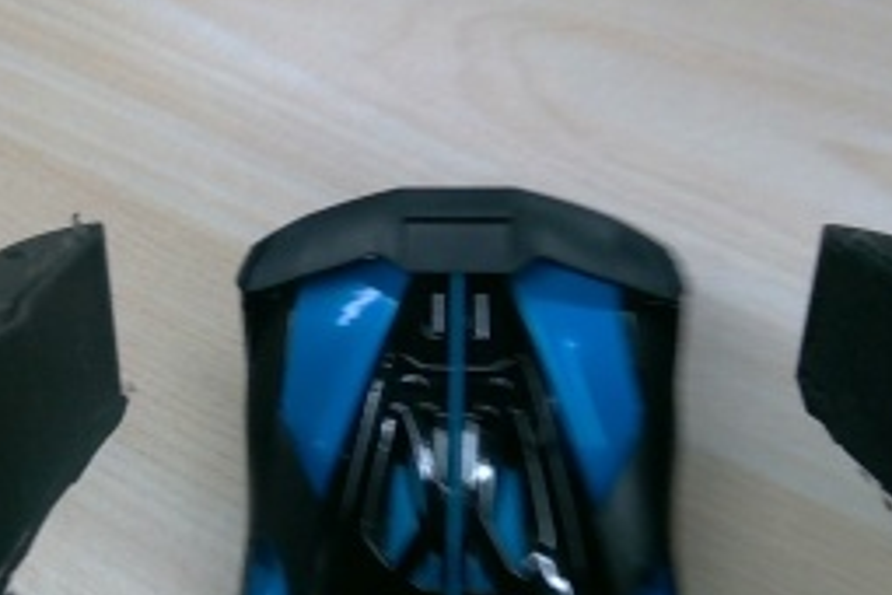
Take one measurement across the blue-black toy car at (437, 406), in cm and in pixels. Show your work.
Real size ≈ 6.3 cm
Edge pixels: (250, 406), (669, 406)
Apparent size = 669 − 250 = 419 px
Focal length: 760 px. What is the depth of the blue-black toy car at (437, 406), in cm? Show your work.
Depth = focal length × real size ÷ apparent size = 760 × 6.3 ÷ 419 = 11.4 cm
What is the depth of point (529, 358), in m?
0.113
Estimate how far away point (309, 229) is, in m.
0.122
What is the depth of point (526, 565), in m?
0.103
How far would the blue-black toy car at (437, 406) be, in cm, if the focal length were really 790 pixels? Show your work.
Depth = focal length × real size ÷ apparent size = 790 × 6.3 ÷ 419 = 11.9 cm
